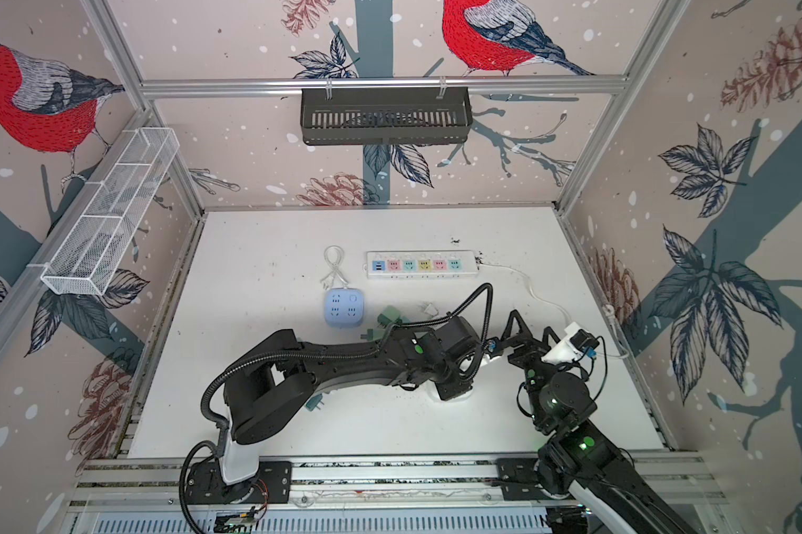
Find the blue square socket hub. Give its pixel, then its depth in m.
(343, 306), 0.975 m
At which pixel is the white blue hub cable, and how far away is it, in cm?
(333, 254), 111.3 cm
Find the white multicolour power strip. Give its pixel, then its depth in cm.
(380, 264), 106.3 cm
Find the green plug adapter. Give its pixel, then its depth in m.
(391, 314), 0.979 m
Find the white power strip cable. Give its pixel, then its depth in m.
(540, 300), 1.010 m
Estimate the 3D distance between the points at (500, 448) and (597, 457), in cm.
24.5
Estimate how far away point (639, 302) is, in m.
0.926
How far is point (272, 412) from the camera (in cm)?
44.9
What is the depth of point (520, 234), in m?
1.166
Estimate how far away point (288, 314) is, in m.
0.990
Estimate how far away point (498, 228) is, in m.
1.200
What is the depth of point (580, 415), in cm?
57.2
